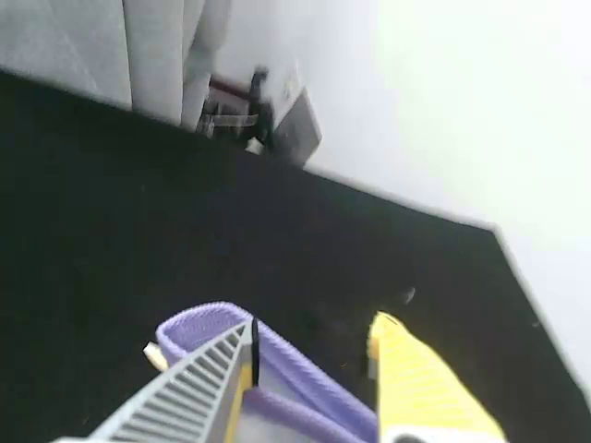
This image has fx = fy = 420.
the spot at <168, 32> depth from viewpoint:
45 cm
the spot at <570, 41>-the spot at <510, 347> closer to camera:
the spot at <510, 347>
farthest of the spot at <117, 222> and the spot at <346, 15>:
the spot at <346, 15>
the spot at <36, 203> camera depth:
33 cm
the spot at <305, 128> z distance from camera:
125 cm
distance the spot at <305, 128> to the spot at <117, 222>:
95 cm
